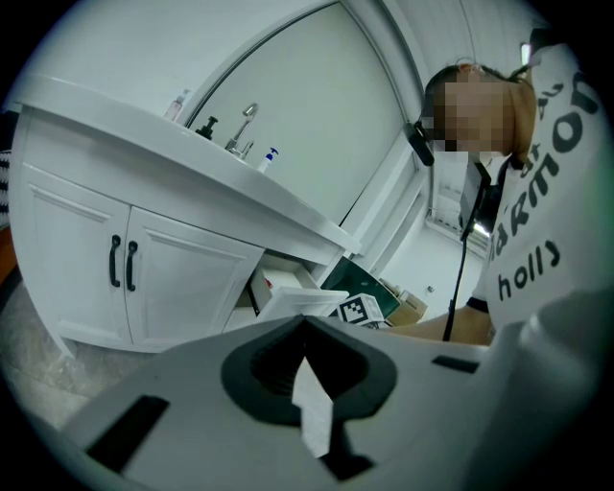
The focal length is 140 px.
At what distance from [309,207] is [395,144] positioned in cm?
189.6

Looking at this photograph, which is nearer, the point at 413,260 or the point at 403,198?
the point at 403,198

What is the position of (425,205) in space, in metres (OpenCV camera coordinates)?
(2.694, -0.892, 2.657)

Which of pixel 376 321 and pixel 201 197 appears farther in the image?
pixel 376 321

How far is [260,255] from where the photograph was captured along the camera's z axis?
353mm

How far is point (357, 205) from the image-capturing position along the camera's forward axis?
153.3 centimetres

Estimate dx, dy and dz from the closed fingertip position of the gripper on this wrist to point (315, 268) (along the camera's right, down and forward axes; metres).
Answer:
(0.030, 0.046, 0.483)

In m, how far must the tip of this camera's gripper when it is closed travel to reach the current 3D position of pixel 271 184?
0.217

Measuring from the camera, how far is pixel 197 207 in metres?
0.215

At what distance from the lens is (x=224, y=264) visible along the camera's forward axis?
1.003 ft

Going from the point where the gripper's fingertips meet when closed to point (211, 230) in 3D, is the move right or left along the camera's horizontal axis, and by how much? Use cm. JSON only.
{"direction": "left", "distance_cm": 19.2}

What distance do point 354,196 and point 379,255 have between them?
1188mm

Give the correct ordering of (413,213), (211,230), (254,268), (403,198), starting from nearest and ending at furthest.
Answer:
(211,230) → (254,268) → (403,198) → (413,213)

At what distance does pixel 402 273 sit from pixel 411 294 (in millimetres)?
1347

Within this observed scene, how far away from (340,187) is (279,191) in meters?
1.198

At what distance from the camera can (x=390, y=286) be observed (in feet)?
8.451

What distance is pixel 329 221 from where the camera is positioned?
376 mm

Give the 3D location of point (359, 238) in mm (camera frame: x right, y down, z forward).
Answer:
(606, -78, 1584)

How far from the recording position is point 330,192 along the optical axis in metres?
1.269

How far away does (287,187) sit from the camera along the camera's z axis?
101.7 centimetres

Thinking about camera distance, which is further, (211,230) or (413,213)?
(413,213)

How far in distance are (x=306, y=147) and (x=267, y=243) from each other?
90.8cm

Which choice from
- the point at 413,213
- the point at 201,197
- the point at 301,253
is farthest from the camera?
the point at 413,213

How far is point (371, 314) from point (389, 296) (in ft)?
2.396

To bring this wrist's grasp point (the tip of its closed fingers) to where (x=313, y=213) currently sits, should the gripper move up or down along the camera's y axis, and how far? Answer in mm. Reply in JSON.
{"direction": "up", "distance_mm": 127}

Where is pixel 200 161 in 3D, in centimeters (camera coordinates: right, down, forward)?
(-14.6, -11.7, 15.9)

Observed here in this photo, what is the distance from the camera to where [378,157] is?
4.527 ft
